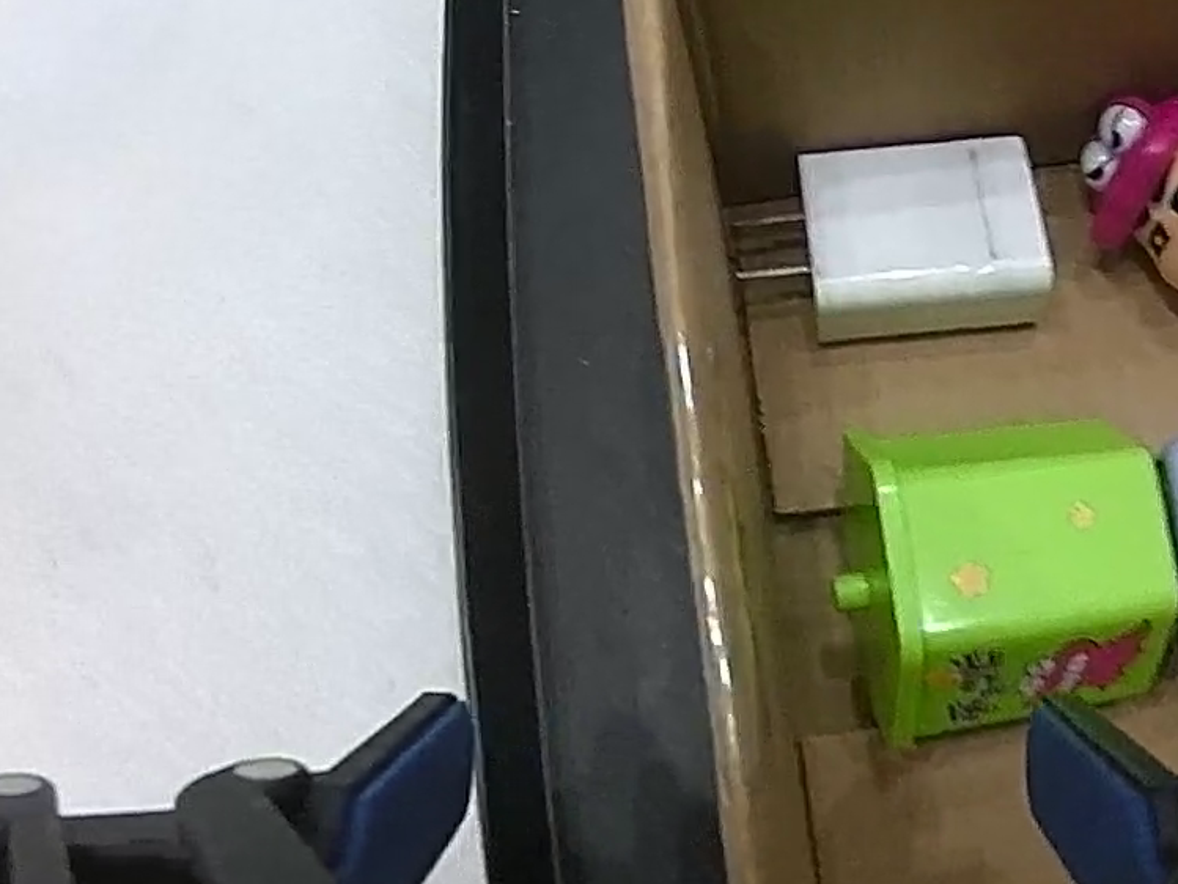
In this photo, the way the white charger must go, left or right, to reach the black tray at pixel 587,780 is left.
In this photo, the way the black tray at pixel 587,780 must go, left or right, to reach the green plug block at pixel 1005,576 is right.
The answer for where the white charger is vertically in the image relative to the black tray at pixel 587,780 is up.
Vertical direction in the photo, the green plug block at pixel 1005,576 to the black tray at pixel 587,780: down.
